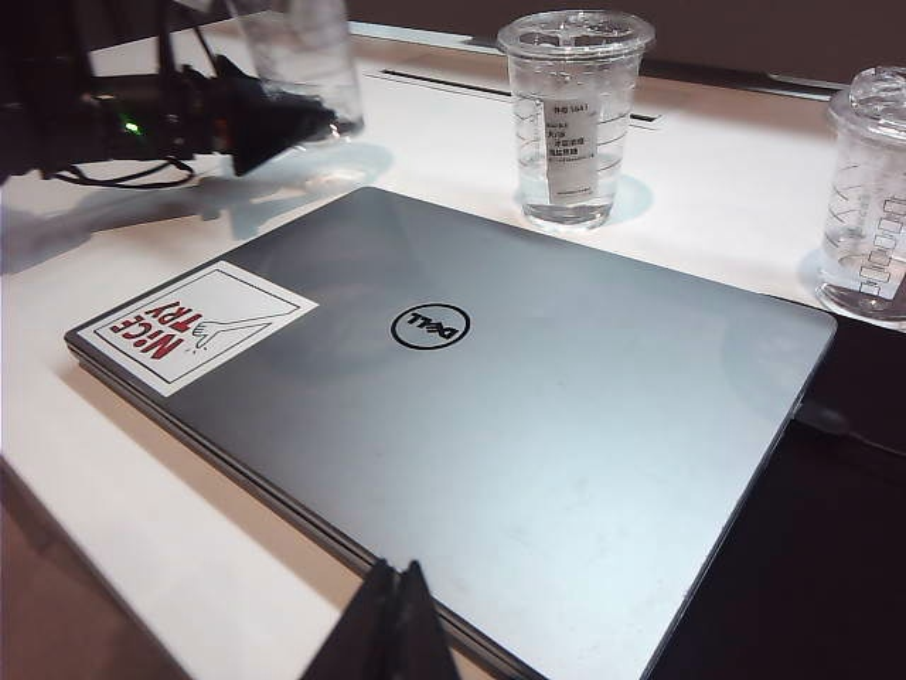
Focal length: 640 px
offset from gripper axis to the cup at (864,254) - 20.5 centimetres right and 5.1 centimetres down
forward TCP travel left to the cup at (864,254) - 23.8 centimetres
